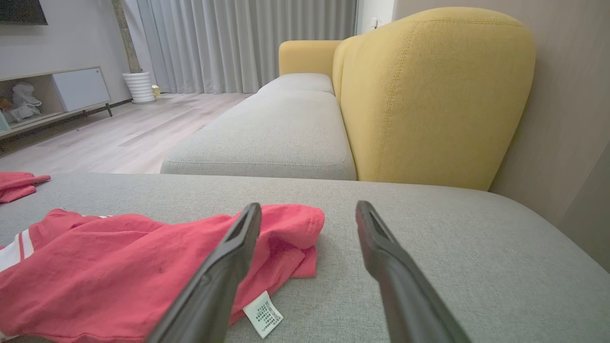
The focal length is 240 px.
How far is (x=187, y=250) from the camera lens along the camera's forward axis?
21.2cm

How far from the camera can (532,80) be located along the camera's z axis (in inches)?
17.20

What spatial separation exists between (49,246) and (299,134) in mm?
614

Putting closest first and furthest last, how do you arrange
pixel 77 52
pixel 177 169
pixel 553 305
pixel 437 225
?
pixel 553 305
pixel 437 225
pixel 177 169
pixel 77 52

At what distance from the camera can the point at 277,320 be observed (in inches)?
8.47

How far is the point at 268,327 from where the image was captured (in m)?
0.210

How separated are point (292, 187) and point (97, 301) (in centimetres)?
30.1

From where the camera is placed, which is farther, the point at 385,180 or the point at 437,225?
the point at 385,180

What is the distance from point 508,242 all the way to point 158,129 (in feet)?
7.841

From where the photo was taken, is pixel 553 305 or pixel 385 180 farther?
pixel 385 180

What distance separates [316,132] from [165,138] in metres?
1.555

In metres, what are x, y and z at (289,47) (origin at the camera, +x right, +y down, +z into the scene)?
(-0.170, -1.571, 2.552)

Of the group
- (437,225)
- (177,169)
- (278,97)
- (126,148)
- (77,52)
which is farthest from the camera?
(77,52)

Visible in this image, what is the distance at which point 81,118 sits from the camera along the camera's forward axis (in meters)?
2.408

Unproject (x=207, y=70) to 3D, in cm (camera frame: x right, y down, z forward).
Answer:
(-150.6, -183.8, 356.0)

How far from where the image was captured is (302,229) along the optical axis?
0.245 metres

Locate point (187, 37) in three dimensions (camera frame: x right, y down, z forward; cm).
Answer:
(-171.1, -222.6, 333.7)

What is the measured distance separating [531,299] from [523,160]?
384 millimetres

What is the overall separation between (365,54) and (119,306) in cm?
84.5

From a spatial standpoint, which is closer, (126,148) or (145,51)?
(126,148)

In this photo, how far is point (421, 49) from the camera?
1.430 feet

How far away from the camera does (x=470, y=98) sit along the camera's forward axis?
454 millimetres

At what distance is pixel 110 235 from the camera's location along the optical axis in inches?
9.47
